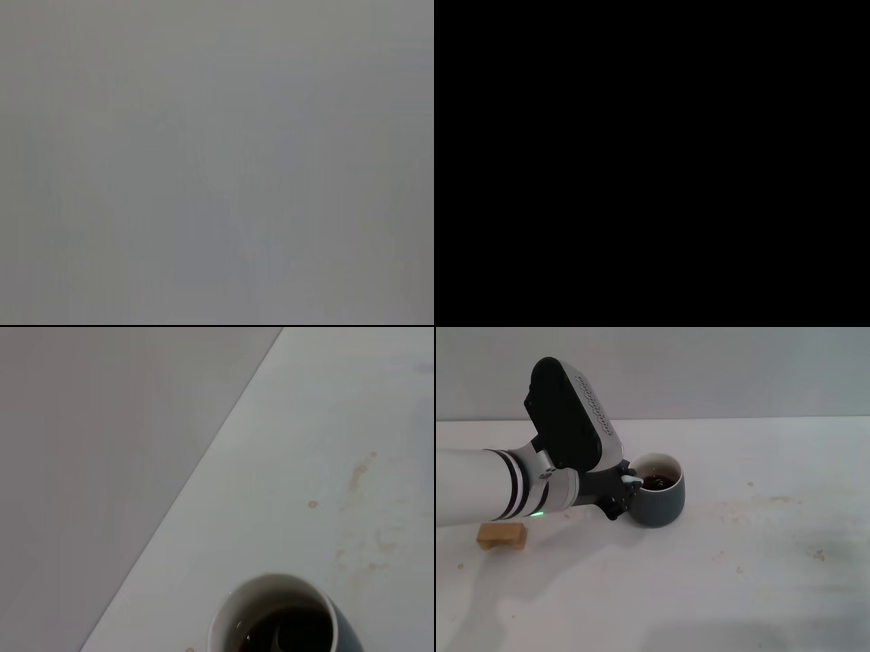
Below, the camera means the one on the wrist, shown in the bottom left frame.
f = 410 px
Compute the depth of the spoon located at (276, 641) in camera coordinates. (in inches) 12 in
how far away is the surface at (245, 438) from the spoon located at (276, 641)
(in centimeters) 27 cm
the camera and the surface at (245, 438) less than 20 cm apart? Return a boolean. false
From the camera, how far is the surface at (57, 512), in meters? 0.37 m
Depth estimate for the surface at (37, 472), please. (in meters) 0.35 m
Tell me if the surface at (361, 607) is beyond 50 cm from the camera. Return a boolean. false
